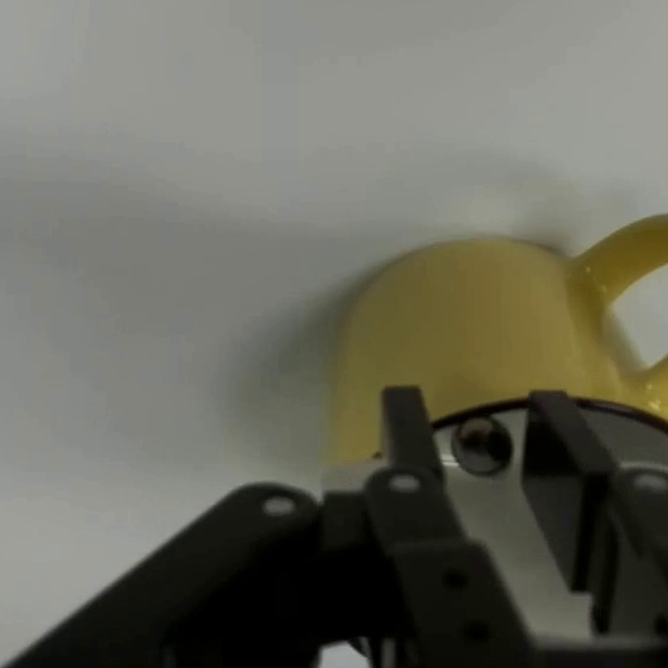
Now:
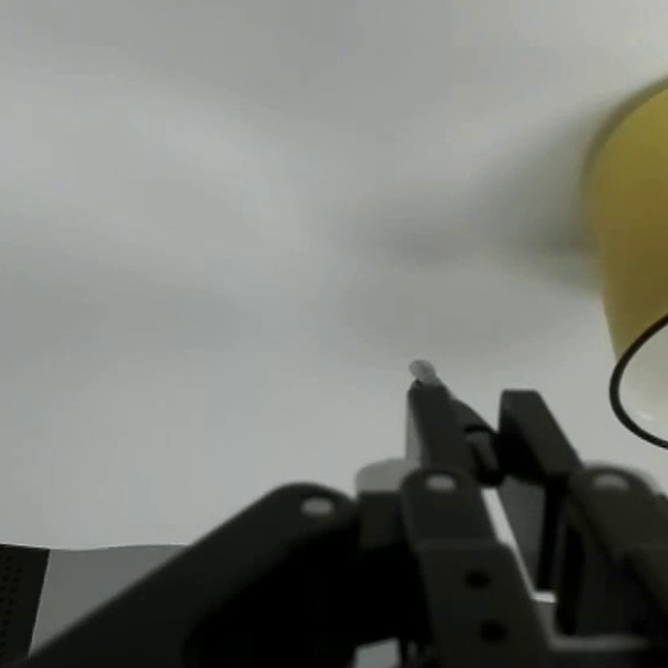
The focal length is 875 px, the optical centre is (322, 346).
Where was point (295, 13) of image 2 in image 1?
[3, 181]
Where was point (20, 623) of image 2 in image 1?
out of view
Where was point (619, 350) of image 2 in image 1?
hidden
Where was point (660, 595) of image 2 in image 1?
on the gripper
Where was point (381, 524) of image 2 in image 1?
on the gripper
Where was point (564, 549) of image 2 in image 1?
on the gripper
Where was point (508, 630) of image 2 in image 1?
on the gripper
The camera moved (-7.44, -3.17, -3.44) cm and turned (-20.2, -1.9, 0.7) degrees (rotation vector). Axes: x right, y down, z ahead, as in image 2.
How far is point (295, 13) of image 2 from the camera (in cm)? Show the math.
Match in image 1: (3, 181)
Lens distortion: small
Without the rotation = (3, 181) rotated by (20.2, 1.9, -0.7) degrees = (-11, -168)
Parallax in x = -11 - 295 = -306 px
Pixels from centre = -11 - 322 = -333 px
Depth = (focal length · move right - pixels from centre · move ahead) / parallax = (875 · (-7.44) - (-333) · (-3.44)) / (-306) = (-6510 - 1145.52) / (-306) = -7655.52 / (-306) = 25.0 cm
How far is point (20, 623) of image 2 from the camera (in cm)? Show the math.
Match in image 1: out of view, so can't triangulate
Estimated depth ≈ 78.6 cm
